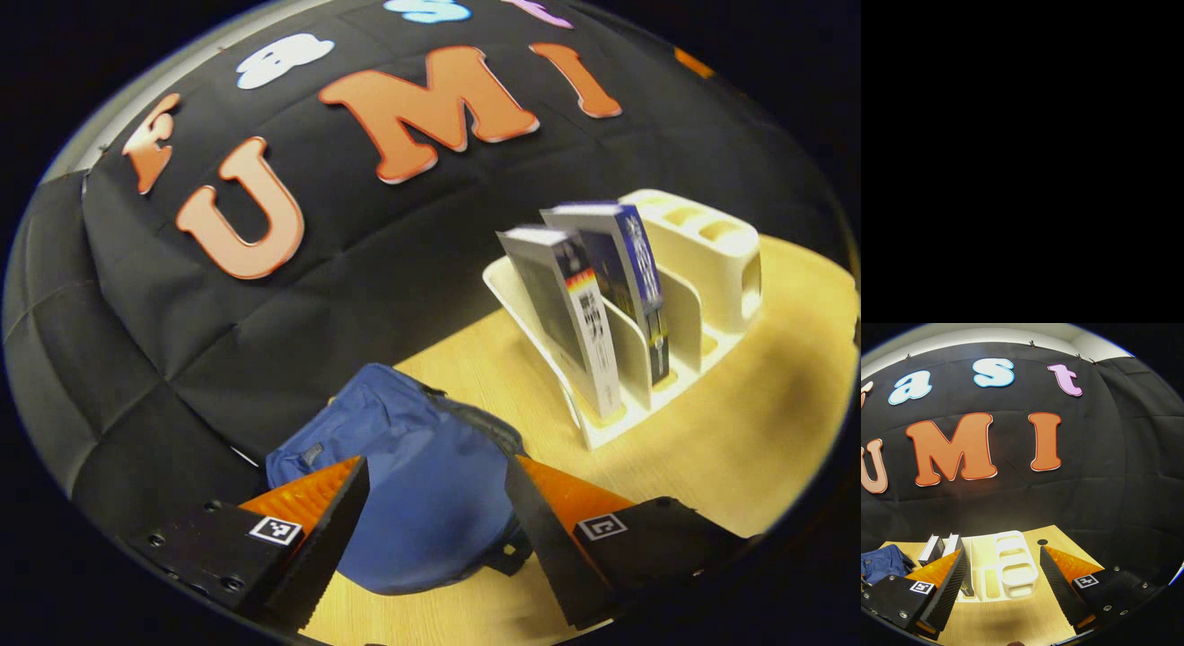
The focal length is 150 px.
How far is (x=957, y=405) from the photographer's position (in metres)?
0.477

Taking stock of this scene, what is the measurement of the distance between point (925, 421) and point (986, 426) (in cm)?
26.3

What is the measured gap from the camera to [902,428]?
16.32 inches

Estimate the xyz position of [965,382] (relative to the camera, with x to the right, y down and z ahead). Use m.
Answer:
(-0.222, -0.528, 0.457)

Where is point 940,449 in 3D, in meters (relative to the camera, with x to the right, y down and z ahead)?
(-0.322, -0.164, 0.496)

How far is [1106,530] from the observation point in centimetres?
85.3

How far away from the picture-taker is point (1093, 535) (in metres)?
0.866

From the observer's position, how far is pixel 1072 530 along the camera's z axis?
0.880 meters

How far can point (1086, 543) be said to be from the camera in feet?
2.885

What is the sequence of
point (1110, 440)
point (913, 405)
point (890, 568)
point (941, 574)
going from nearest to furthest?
point (941, 574) → point (890, 568) → point (913, 405) → point (1110, 440)

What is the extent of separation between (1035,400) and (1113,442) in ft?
1.830

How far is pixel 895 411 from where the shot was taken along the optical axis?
0.374 m

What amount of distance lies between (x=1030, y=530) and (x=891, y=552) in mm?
753

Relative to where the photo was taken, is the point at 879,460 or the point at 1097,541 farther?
the point at 1097,541

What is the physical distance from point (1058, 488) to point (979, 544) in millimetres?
492

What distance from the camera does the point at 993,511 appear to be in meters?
0.673

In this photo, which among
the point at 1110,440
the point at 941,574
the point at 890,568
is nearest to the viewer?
the point at 941,574

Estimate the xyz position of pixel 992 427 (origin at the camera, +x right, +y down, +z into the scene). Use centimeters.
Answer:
(-11.6, -26.9, 54.3)

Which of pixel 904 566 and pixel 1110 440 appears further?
pixel 1110 440

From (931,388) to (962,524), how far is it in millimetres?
776

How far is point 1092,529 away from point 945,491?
938 millimetres

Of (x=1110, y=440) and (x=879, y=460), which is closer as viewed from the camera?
(x=879, y=460)

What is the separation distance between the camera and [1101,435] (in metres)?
0.721
